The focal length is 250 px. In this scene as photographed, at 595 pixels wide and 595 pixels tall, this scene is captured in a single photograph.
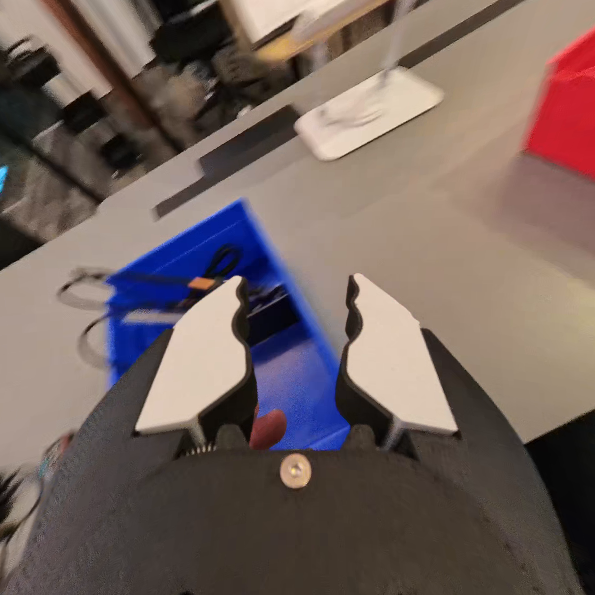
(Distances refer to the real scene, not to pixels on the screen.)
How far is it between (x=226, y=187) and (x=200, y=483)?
1.754ft

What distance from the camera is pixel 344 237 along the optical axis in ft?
1.219

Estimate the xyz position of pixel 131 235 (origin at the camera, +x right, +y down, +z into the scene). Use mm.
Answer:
(-345, -128, 519)

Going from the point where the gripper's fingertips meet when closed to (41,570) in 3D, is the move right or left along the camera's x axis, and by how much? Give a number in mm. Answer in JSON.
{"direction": "left", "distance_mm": 42}

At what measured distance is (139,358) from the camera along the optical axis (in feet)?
0.258

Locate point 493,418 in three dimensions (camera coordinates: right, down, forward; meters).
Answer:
(0.049, 0.030, 0.062)

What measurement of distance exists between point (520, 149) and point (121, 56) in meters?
4.164

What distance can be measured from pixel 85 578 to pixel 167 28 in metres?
2.313

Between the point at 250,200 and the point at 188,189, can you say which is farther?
the point at 188,189

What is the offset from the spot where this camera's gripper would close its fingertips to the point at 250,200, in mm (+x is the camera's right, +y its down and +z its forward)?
(-88, -168, 320)

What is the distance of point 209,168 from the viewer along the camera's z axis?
0.543 metres

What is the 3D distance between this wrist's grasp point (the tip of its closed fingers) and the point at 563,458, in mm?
370

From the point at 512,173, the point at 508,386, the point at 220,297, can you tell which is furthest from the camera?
the point at 512,173

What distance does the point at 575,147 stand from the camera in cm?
29.7

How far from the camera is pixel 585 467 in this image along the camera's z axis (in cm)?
25.9

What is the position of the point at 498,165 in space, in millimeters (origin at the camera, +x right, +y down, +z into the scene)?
(281, -185, 350)

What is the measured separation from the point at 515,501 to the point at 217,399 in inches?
2.63

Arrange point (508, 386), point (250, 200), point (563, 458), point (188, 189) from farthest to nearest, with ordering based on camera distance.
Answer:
point (188, 189) → point (250, 200) → point (563, 458) → point (508, 386)

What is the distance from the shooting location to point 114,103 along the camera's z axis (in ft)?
9.079

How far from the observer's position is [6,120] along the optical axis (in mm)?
3470

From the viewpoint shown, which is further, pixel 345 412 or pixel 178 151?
pixel 178 151

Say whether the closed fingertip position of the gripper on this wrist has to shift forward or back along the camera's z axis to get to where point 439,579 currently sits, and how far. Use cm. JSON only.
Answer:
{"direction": "back", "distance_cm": 10.5}

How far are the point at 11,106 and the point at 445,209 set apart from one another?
5957mm

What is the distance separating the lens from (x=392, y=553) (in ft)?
0.129

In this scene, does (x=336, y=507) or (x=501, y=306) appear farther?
(x=501, y=306)

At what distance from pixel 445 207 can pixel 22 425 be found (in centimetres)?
73.4

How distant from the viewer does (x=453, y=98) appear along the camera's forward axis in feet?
1.401
